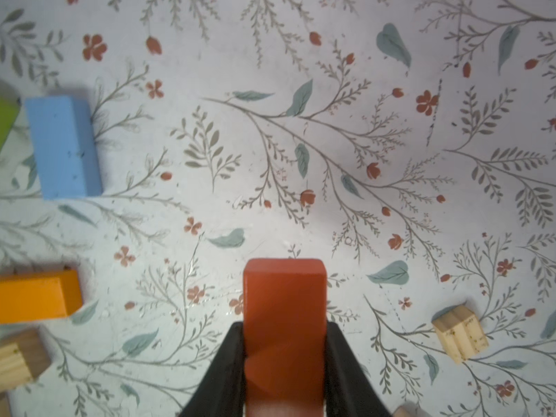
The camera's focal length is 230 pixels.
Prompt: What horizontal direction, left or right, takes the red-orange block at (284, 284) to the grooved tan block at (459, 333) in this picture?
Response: right

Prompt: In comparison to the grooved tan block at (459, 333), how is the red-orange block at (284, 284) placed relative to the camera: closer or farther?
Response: closer

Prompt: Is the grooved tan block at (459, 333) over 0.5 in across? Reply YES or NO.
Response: YES

